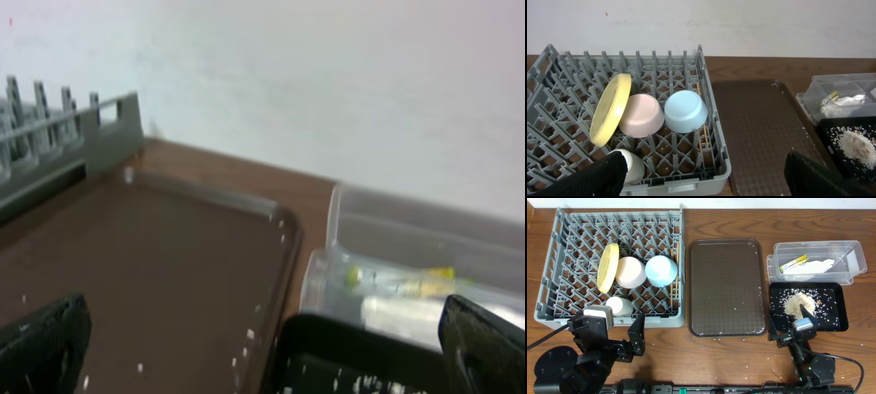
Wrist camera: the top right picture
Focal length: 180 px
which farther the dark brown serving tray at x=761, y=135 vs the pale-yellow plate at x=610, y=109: The dark brown serving tray.
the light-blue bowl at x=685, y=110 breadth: 4.3 inches.
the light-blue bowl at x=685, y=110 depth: 17.2 inches.
